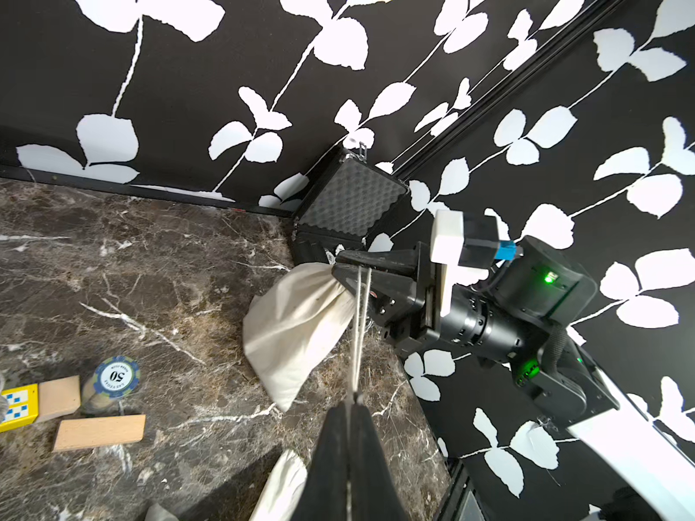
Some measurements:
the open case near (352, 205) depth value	76.3 centimeters
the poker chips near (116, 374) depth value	30.4 centimeters
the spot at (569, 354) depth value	28.8 centimeters
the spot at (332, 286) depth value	40.0 centimeters
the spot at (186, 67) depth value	38.2 centimeters
